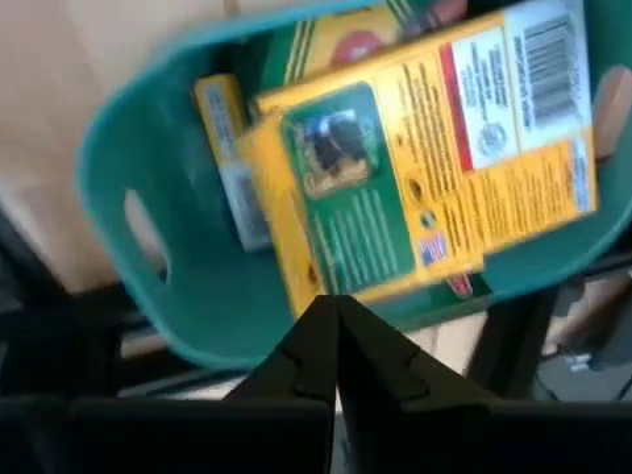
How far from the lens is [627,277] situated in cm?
28.3

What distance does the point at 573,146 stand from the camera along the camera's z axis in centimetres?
14.0

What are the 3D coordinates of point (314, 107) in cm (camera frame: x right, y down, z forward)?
(-0.1, -3.7, 12.3)

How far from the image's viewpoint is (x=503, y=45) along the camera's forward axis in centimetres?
12.4

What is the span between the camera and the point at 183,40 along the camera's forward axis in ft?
0.438

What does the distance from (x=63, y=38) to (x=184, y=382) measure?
16.3cm

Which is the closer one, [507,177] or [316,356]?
[316,356]

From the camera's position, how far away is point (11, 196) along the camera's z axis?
15.3cm

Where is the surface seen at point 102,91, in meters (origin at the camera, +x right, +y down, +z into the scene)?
(-0.071, -0.048, 0.137)

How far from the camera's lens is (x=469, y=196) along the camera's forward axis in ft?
0.465

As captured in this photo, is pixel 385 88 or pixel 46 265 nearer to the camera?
pixel 385 88

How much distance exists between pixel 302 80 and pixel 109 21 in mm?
61

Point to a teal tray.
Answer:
(136, 145)

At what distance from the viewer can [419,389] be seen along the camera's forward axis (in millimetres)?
62

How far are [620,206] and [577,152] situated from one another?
0.080 ft

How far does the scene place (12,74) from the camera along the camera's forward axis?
12.7 centimetres

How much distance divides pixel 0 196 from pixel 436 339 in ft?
0.832

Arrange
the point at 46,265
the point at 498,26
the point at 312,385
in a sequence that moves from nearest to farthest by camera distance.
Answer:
the point at 312,385, the point at 498,26, the point at 46,265
